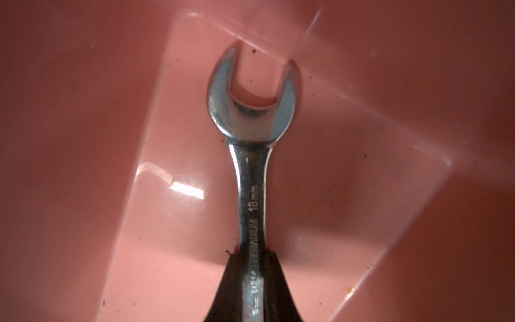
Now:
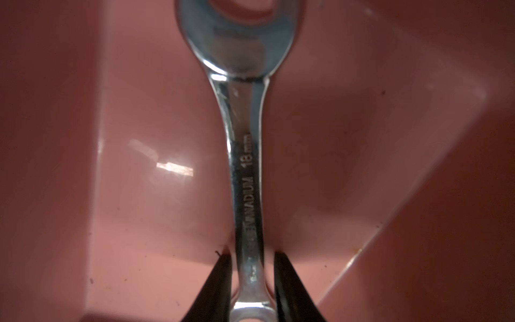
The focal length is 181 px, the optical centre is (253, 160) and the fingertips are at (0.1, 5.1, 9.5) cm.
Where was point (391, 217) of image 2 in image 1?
[380, 260]
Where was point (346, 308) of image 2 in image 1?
out of view
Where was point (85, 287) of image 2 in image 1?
[97, 308]
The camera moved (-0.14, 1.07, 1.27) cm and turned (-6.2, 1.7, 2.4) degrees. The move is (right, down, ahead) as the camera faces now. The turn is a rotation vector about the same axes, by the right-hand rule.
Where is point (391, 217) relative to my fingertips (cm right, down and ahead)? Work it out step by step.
Same point in image 1: (380, 260)
Lens distortion: small
Without the rotation = (380, 260) rotated by (6.2, -1.7, -2.4) degrees = (370, 229)
Disparity in x = 370 - 391 = -21 px
Pixels from centre = 370 - 253 = 117 px
Depth = (focal length * move right - pixels from centre * move ahead) / disparity = (181 * (-0.14) - 117 * 1.27) / (-21) = (-25.34 - 148.59) / (-21) = -173.93 / (-21) = 8.3 cm
Right of the camera = (x - centre x) * depth / focal length = (391 - 253) * 8.3 / 181 = 6.3 cm
Down from the camera = (y - centre y) * depth / focal length = (217 - 160) * 8.3 / 181 = 2.6 cm
Offset = (right, down, depth) - fingertips = (6.3, 2.6, 8.3) - (0.1, 5.1, 9.5) = (6.2, -2.5, -1.2) cm
Would closing now pinch that exact spot? no
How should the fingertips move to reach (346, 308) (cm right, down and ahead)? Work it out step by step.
Same point in image 1: out of view, so can't triangulate
Estimated depth: about 9.5 cm
Right of the camera: about 4.9 cm
Down from the camera: about 7.3 cm
Offset = (right, down, depth) - fingertips = (4.9, 7.3, 9.5) - (0.1, 5.1, 9.5) = (4.8, 2.2, 0.0) cm
Would closing now pinch that exact spot? no
